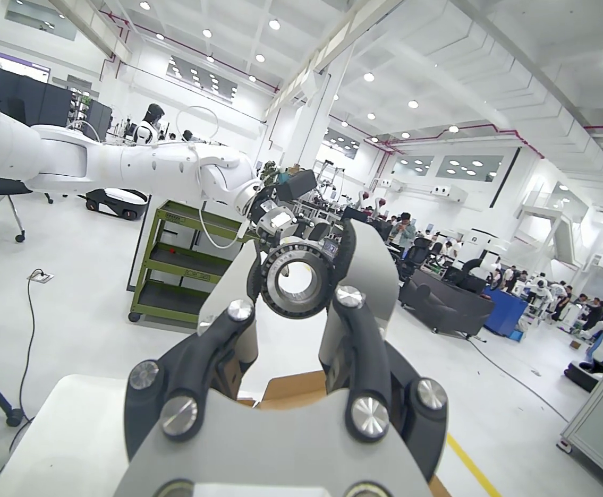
Give an estimate of the distance between the beamed ceiling @ x=433, y=34 and the green wheeled shelf cart @ x=177, y=259. (in metres) Use a full sentence.
The straight-line distance between the beamed ceiling @ x=433, y=34 and the green wheeled shelf cart @ x=177, y=259 is 4.21 metres.
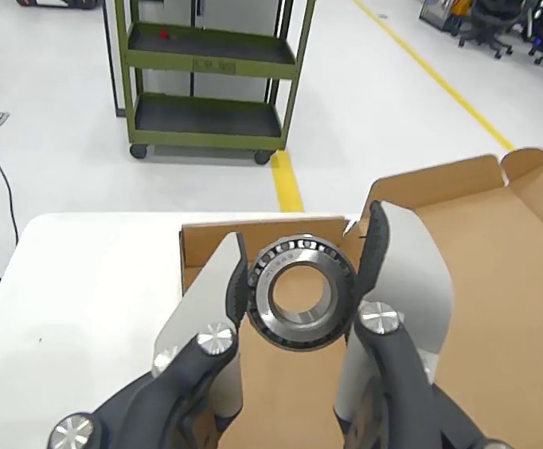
Give an estimate of the distance between the spot at x=91, y=448 and the spot at x=422, y=157. (in metres) Use a full sentence.
The straight-line distance between the spot at x=91, y=448 and the spot at x=422, y=157 is 1.89 metres.
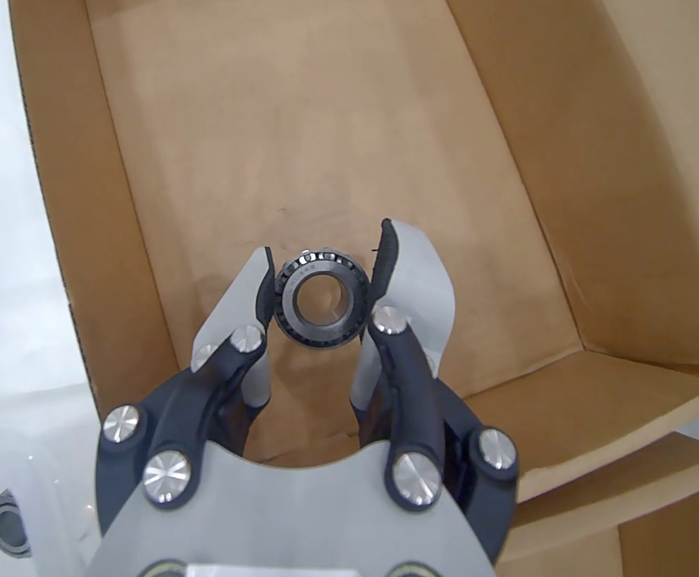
Give an estimate of the distance between the brown open cardboard box @ x=289, y=105 and the spot at x=209, y=158. (in metres) Use a full sentence.
The straight-line distance between the brown open cardboard box @ x=289, y=105 and the spot at x=209, y=158 is 0.05 metres.
